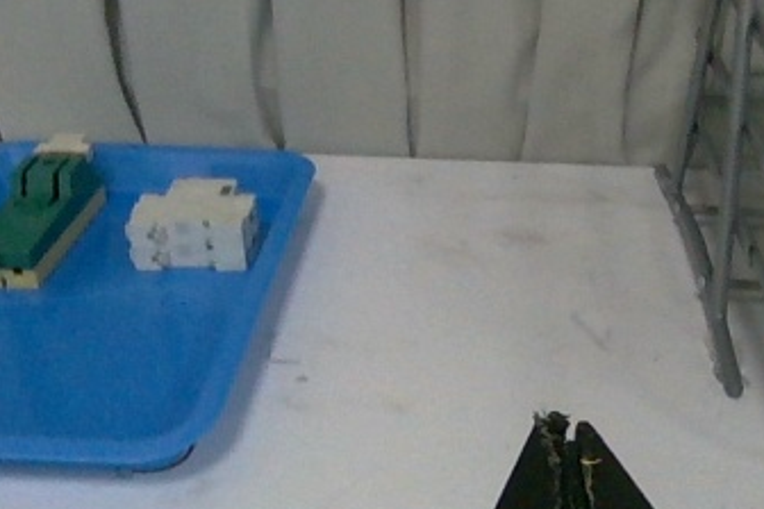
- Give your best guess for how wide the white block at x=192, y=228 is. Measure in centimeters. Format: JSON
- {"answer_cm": 8.2}
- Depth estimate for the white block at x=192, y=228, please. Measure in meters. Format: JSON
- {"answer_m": 0.579}
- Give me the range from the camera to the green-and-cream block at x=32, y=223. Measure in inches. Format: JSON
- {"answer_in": 22.8}
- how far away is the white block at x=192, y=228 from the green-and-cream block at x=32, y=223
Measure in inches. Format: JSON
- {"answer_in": 4.1}
